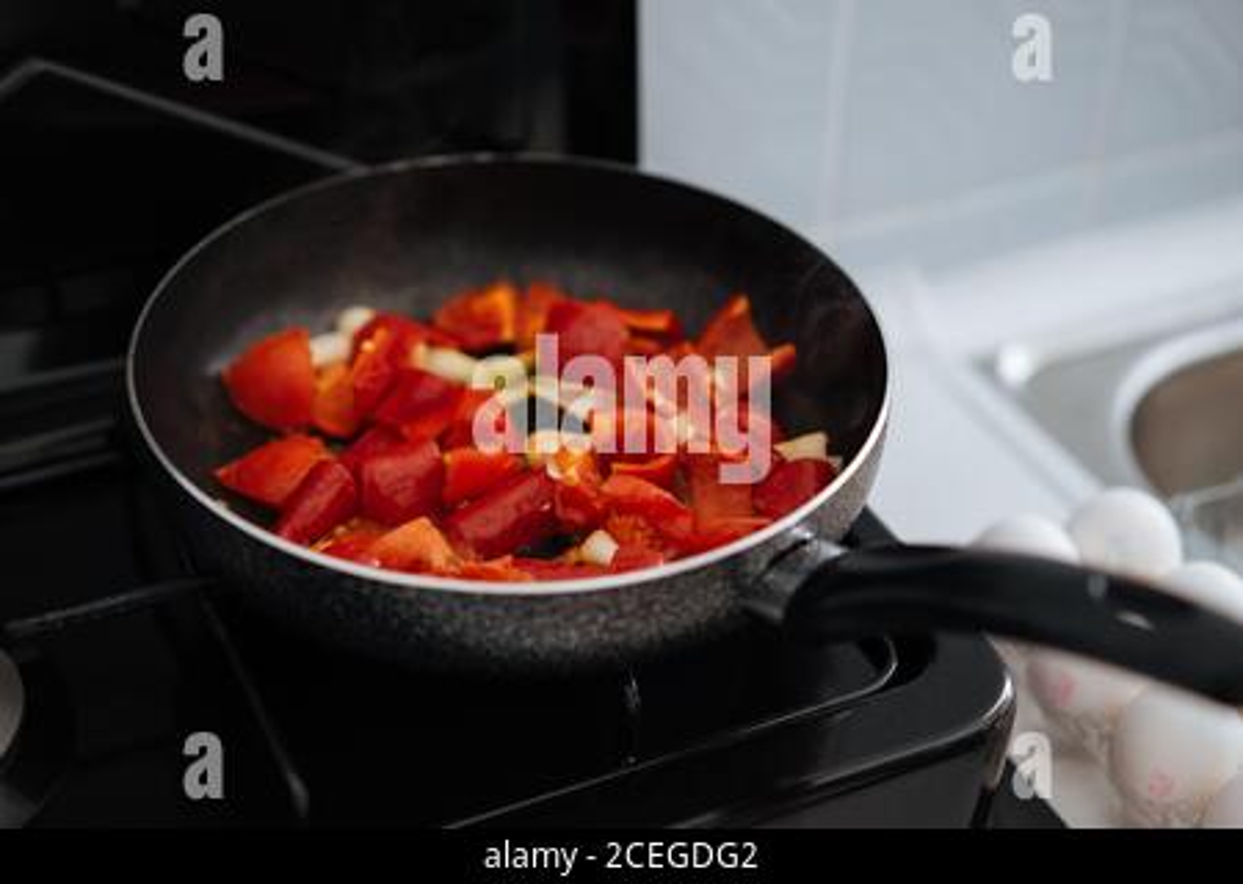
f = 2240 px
Teleop here, how wide is the white egg at (1128, 534) so I can set the jaws? -> roughly 4.3 centimeters
what length is the pan rim at (484, 584) -> roughly 23.1 centimeters
what depth is the chopped tomato at (272, 468) at -> roughly 77.4 centimeters
